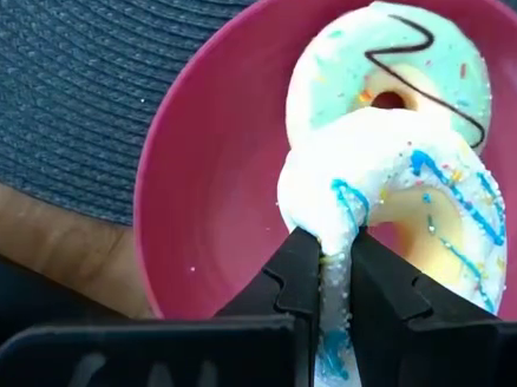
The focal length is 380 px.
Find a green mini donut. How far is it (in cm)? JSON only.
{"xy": [391, 48], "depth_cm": 14.1}
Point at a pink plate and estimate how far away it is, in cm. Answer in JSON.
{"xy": [210, 229], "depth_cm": 17.1}
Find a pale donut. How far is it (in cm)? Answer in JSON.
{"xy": [384, 168], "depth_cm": 9.9}
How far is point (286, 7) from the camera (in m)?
0.148
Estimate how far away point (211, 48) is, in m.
0.146
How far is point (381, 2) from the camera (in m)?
0.143
